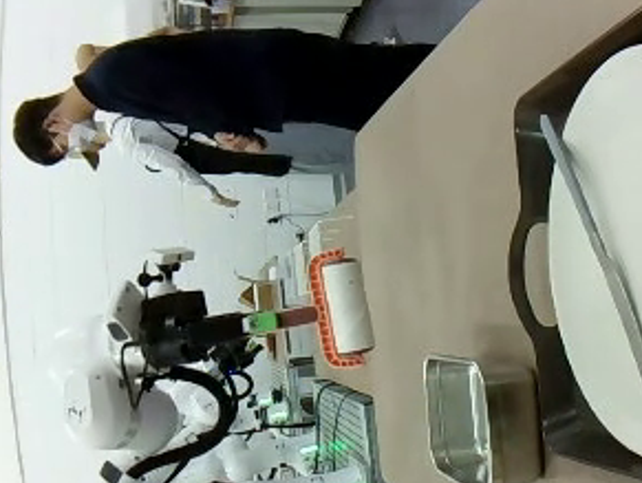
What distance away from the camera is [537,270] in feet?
2.16

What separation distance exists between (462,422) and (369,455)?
1.41 meters

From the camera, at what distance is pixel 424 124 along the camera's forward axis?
0.98 meters

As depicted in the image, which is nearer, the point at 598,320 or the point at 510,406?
the point at 598,320

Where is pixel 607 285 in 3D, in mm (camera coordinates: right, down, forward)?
(198, 29, 529)

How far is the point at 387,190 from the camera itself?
46.09 inches

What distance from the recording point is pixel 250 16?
4.30m

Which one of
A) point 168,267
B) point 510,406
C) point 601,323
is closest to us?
point 601,323

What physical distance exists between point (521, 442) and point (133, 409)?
52.5cm

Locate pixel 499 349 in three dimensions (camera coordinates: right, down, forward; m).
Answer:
(0.177, 0.107, 0.776)

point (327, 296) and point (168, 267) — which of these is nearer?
point (327, 296)

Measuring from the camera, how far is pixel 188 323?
974 mm

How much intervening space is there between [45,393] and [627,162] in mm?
3900

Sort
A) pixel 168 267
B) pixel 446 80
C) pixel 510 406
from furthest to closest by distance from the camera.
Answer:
pixel 168 267
pixel 446 80
pixel 510 406

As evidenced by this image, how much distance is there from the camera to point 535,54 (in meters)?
0.67

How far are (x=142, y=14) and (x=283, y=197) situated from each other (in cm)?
127.8

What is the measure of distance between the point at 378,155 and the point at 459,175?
0.36 meters

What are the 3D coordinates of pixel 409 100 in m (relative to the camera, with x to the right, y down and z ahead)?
(0.114, -0.188, 1.044)

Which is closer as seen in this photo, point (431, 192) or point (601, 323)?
point (601, 323)

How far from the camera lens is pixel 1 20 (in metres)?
4.04

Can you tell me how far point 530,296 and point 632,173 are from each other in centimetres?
21.0

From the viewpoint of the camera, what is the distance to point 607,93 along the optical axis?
500 mm

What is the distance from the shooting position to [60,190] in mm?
4035
